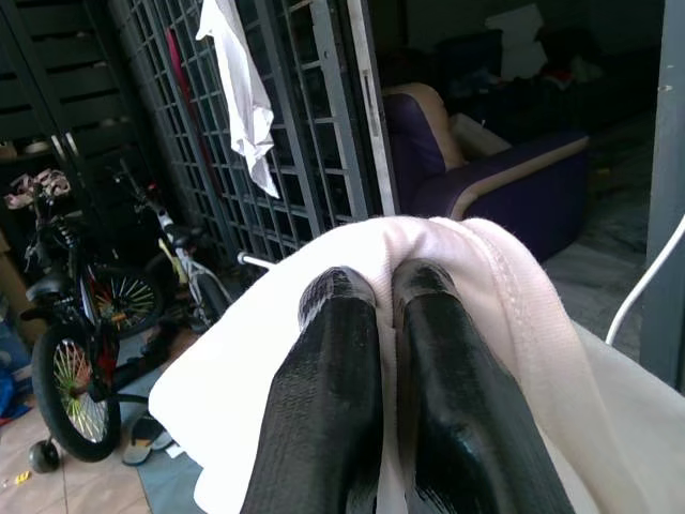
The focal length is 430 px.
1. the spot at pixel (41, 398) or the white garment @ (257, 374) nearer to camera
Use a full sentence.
Of the spot at pixel (41, 398) and the white garment @ (257, 374), nearest the camera position is the white garment @ (257, 374).
